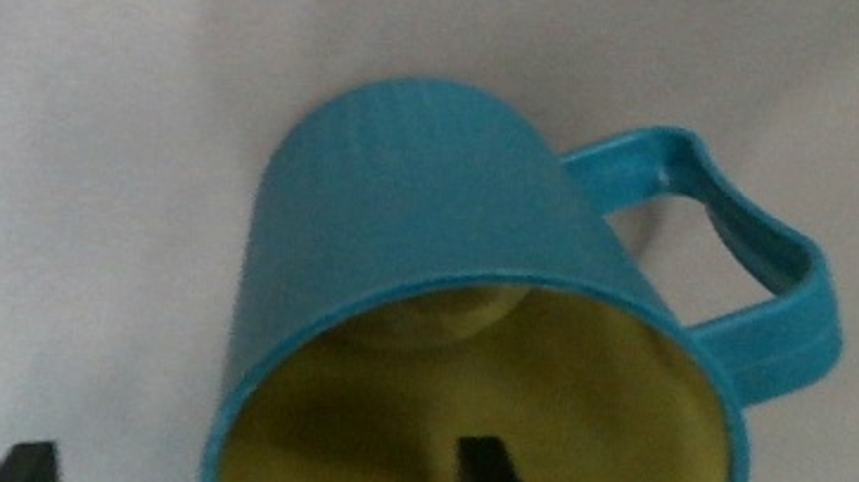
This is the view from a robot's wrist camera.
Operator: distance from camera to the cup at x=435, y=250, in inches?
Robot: 4.8
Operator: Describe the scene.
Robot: A blue mug with a yellowish inside lies on a plain, pale surface, with its handle to the right and its opening towards the bottom of the photo. Two dark tips, probably the gripper's fingers, show at the bottom edge. The picture is dim and a little blurry.
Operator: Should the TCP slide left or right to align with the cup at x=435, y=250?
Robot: right
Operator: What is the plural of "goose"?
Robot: Geese
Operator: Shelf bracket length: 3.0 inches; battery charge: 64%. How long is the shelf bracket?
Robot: The shelf bracket is 3.0 inches long.
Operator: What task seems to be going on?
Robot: Probably picking up a mug
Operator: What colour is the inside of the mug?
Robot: Dark yellow
